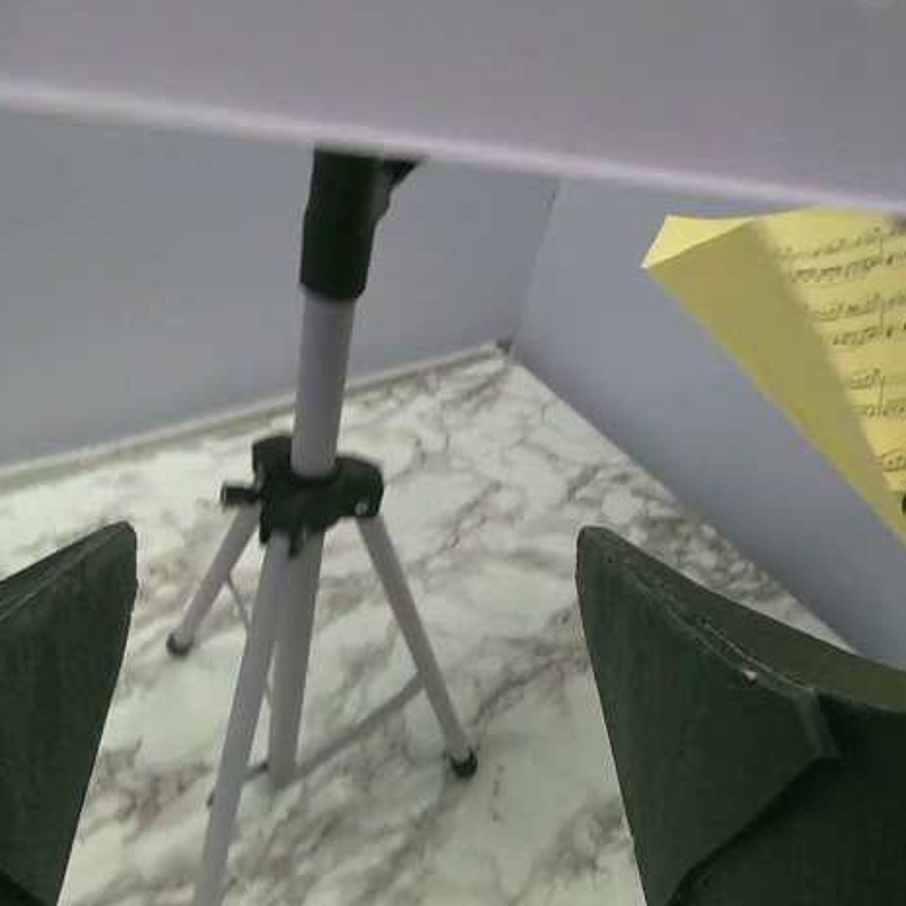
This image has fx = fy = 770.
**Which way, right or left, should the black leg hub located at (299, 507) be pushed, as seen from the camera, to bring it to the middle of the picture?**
right

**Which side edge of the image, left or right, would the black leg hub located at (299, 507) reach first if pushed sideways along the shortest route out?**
left

